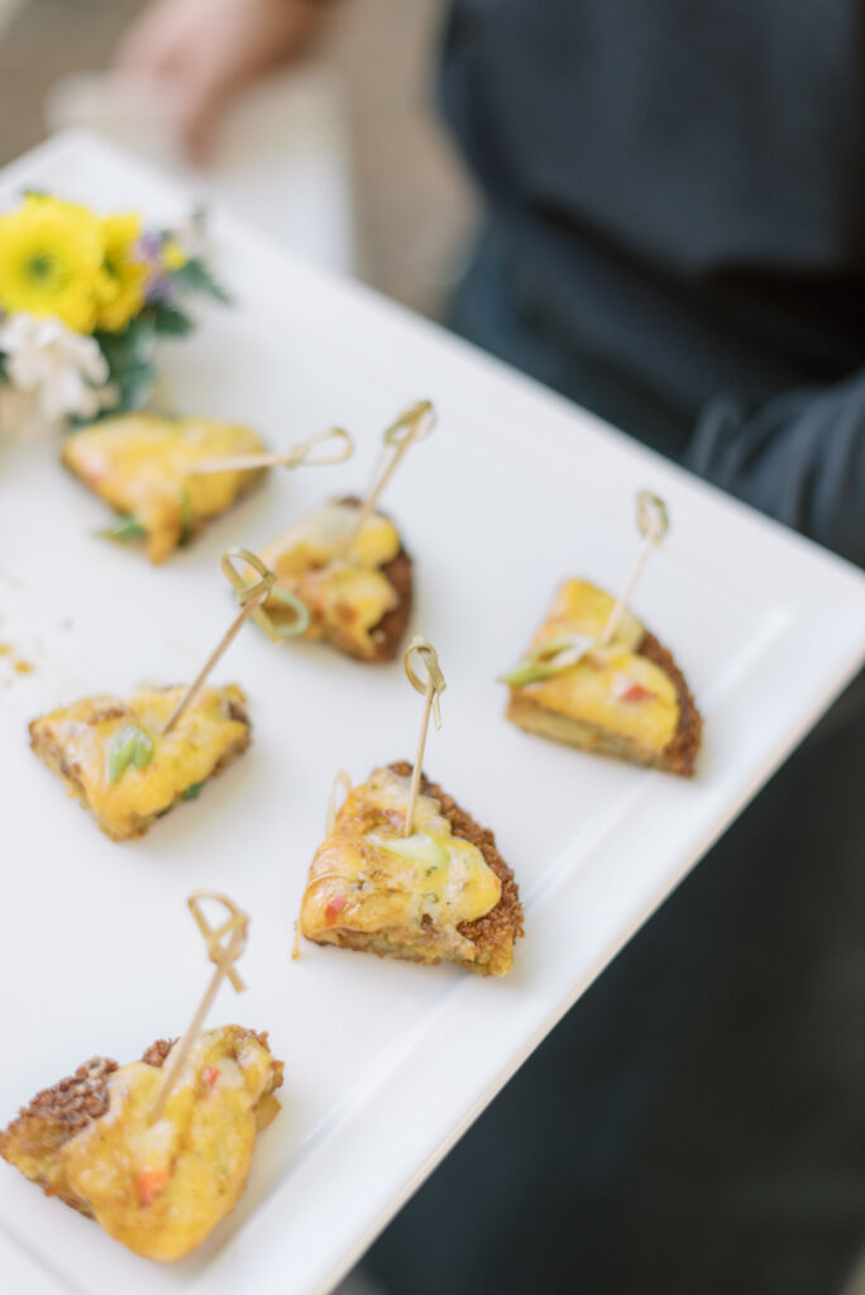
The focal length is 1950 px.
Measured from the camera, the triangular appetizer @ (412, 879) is forty-three centimetres away.
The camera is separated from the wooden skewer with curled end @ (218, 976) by thirty-nine centimetres.
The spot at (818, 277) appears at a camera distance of fifty-six centimetres.
